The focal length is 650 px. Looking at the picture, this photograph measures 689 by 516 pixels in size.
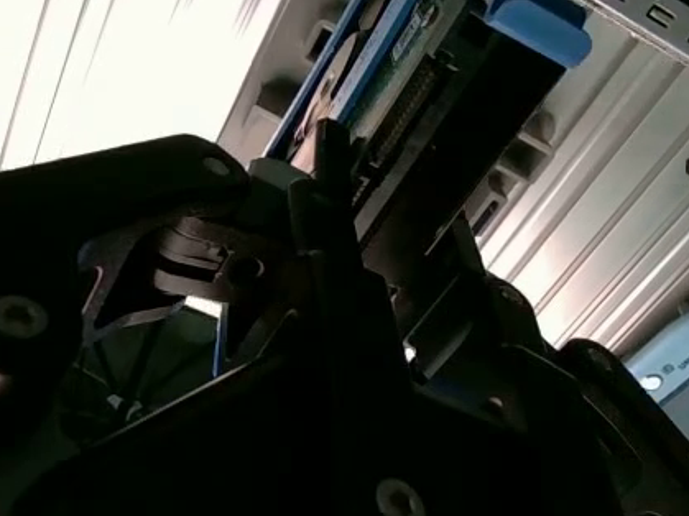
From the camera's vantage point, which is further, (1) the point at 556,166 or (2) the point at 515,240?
(2) the point at 515,240

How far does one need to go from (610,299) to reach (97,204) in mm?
534

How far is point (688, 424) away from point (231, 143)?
0.466 metres

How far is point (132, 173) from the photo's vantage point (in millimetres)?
98

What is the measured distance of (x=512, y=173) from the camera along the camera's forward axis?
44.2cm

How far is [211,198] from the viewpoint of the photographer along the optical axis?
108 millimetres

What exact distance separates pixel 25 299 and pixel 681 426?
63.1 cm

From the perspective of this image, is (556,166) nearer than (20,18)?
No

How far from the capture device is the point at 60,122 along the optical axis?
0.471 meters

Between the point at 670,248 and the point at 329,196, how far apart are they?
0.490 metres

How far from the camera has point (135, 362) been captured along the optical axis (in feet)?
4.618

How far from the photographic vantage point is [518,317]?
0.125 m

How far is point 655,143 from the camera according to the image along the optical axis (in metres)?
0.481

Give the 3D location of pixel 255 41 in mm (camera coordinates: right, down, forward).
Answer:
(-61, -148, 439)

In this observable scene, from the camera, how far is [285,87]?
1.478ft

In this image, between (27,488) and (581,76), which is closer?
(27,488)

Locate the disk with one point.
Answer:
(438, 71)

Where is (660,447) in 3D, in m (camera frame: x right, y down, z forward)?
(0.052, 0.031, 0.109)
